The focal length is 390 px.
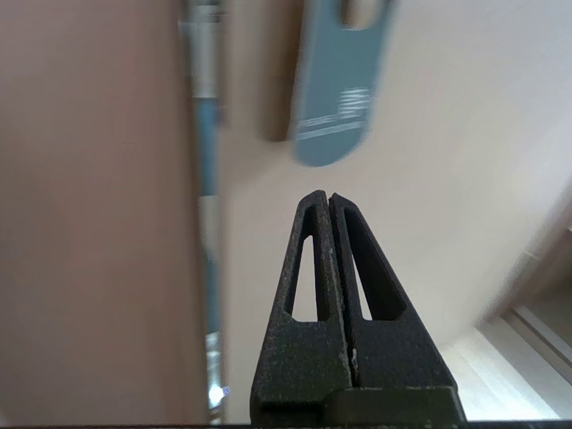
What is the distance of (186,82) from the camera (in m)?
0.416

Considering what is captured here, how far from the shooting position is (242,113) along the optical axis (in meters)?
0.387

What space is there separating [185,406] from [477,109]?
864 millimetres

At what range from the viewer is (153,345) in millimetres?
744

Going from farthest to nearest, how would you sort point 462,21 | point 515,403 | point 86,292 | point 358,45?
point 515,403
point 86,292
point 462,21
point 358,45

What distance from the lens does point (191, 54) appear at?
0.395 m

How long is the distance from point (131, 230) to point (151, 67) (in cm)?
24.3

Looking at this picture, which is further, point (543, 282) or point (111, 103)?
point (543, 282)

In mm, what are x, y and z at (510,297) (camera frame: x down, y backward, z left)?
(265, -1216, -718)

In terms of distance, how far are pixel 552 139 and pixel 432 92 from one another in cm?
39.4

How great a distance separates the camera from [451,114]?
21.29 inches

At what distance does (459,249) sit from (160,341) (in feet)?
2.110

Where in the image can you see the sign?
(336, 106)

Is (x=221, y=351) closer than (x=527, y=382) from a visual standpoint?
Yes

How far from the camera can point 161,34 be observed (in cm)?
40.4

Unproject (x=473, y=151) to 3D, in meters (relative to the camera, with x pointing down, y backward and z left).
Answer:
(-0.103, -0.622, -0.304)

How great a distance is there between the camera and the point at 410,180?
1.930ft

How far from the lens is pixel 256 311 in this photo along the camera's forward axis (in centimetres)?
60.0
